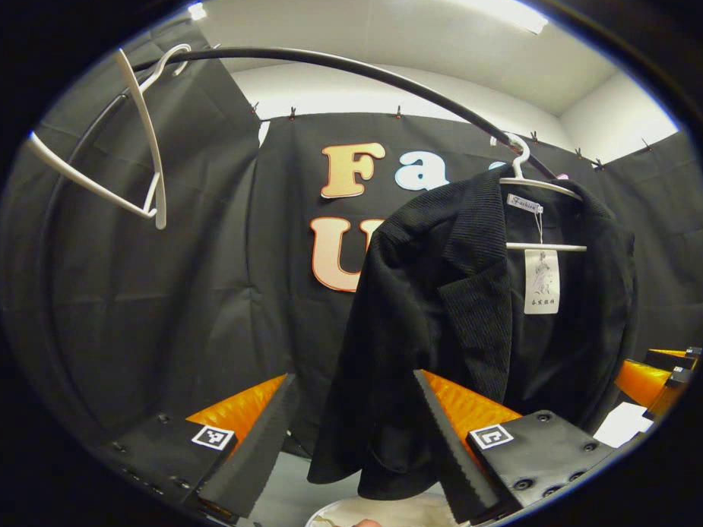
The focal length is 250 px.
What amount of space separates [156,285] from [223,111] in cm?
77.5

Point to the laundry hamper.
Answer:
[394,516]

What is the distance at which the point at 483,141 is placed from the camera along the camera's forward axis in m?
0.844

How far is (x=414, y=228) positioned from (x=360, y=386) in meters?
0.230

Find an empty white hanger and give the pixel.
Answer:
(152, 134)

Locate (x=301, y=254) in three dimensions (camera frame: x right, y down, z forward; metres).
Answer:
(-0.203, -0.040, 0.966)

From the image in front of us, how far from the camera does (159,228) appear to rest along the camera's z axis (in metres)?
0.270

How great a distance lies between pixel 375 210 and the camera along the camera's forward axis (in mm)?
900

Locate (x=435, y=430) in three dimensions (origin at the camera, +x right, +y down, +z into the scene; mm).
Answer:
(37, 83, 77)

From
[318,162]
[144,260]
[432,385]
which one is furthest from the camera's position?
[318,162]

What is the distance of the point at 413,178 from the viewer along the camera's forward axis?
87.9 cm

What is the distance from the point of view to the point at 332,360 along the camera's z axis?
873 millimetres

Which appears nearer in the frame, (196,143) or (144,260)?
(144,260)

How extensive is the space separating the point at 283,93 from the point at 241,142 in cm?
61.6

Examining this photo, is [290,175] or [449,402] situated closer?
[449,402]

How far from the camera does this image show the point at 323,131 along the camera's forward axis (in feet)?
3.352

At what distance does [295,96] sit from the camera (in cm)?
110.3

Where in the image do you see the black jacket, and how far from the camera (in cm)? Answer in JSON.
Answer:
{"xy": [477, 309], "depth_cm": 22.7}

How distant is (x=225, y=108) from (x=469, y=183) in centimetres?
98.4

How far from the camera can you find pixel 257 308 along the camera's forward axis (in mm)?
945
